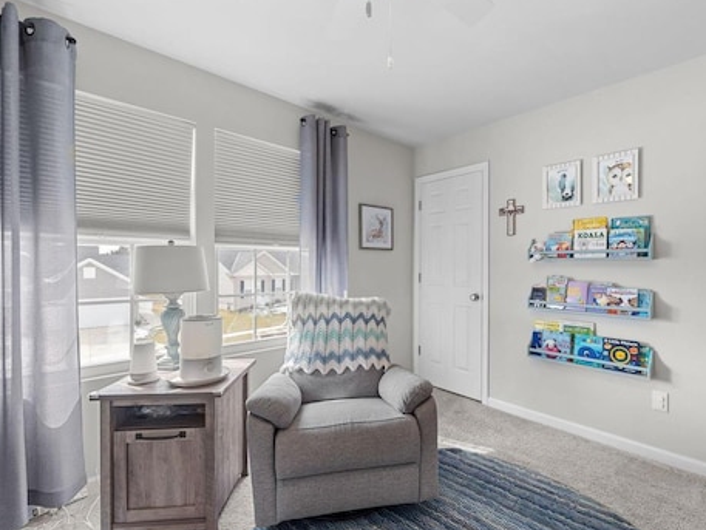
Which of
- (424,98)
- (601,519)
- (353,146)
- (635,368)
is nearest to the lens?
(601,519)

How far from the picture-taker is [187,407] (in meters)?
1.95

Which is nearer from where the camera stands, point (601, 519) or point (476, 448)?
point (601, 519)

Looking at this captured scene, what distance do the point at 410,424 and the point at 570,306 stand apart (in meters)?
1.51

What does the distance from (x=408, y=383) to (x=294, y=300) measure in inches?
33.3

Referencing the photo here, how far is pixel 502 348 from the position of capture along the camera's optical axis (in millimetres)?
3192

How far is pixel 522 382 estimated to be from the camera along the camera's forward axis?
120 inches

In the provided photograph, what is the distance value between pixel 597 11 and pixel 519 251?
5.50ft

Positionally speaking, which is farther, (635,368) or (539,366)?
(539,366)

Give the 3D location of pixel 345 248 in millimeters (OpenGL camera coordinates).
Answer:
(-42, 140, -3295)

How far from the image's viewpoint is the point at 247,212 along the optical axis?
2937 millimetres

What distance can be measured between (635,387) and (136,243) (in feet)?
10.4

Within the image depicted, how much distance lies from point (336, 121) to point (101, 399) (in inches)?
99.2

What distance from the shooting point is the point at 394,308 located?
3.83m

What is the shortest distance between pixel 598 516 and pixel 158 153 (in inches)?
119

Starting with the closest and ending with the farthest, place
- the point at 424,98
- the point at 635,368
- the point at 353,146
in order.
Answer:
1. the point at 635,368
2. the point at 424,98
3. the point at 353,146

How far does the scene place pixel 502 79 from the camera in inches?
98.7

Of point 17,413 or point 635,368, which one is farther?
point 635,368

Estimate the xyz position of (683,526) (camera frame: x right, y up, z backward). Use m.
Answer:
(1.52, -1.20, -1.72)

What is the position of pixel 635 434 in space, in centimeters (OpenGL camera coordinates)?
(181, -108, -242)

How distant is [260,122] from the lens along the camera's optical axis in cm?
294

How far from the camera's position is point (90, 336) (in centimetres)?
237

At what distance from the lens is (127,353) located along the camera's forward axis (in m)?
2.49
